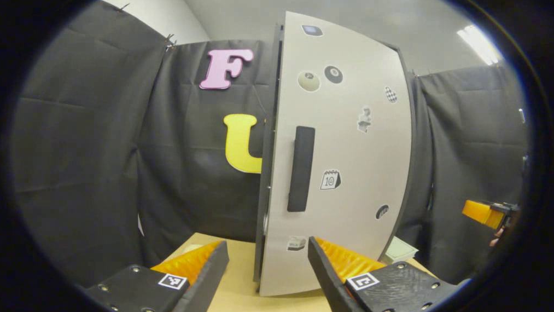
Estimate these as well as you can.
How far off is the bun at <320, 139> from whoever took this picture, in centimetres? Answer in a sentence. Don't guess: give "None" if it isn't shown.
None
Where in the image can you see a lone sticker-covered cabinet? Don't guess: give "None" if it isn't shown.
<340, 152>
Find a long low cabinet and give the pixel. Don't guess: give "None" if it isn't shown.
None
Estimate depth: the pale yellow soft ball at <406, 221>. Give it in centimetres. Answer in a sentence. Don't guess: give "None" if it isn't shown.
None
